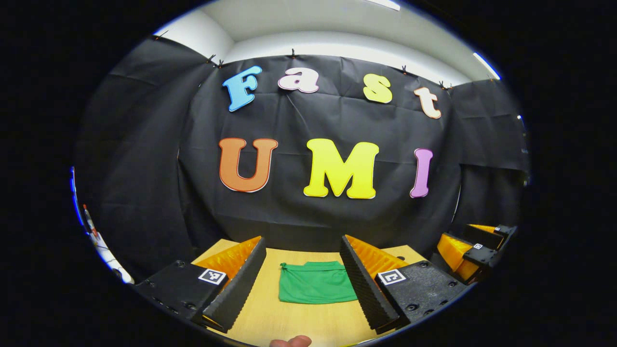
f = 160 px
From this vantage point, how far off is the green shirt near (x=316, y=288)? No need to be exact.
40 centimeters.
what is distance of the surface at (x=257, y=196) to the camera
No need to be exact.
68 centimeters.
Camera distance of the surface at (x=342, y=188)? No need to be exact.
66 centimeters.
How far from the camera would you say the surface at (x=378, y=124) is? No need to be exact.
65 centimeters.
